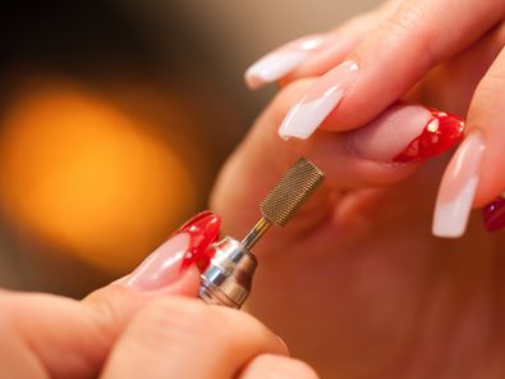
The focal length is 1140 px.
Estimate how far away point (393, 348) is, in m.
0.314
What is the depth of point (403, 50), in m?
0.241
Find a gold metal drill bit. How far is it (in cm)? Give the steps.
Position in the image: (285, 199)
Edge pixels: (244, 246), (315, 165)
Span in pixels = √((315 − 244)² + (246 − 165)²) = 108 px
Physical span ≈ 2.2 cm
Depth = focal length × physical span ÷ span in pixels = 1140 × 2.2 ÷ 108 = 23.2 cm
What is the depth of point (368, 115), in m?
0.244
